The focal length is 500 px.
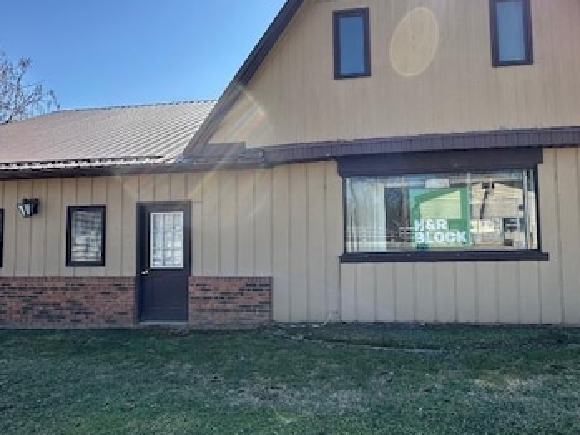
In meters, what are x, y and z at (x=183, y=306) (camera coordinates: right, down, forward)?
(-1.81, 1.56, 9.20)

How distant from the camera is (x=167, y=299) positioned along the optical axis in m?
9.29

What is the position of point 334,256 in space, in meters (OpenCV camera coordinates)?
(0.77, 0.64, 8.21)

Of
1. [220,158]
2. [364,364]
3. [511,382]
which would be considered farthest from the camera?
[220,158]

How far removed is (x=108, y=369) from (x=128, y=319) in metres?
2.73

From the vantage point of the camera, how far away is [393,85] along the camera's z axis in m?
7.90

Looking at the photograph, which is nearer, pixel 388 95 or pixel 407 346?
pixel 407 346

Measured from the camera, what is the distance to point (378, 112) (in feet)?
26.1

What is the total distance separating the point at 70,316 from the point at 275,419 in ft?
20.8

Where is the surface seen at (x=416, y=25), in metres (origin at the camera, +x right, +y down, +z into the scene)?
(2.07, -3.13, 7.83)

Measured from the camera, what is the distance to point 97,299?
31.1 feet

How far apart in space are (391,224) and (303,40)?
3.46 meters

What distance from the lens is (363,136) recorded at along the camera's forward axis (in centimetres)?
797

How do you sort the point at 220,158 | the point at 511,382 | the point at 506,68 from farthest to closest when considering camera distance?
the point at 220,158 > the point at 506,68 > the point at 511,382

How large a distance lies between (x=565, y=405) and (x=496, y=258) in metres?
3.38

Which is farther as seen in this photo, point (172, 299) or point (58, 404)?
point (172, 299)

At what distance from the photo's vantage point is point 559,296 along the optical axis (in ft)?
23.3

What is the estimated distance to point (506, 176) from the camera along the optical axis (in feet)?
24.3

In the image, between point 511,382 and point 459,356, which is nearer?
point 511,382

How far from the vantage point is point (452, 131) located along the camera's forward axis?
24.7 ft

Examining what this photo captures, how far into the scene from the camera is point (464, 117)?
749 centimetres

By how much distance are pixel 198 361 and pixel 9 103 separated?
20542 millimetres

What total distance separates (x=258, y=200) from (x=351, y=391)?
14.0 ft
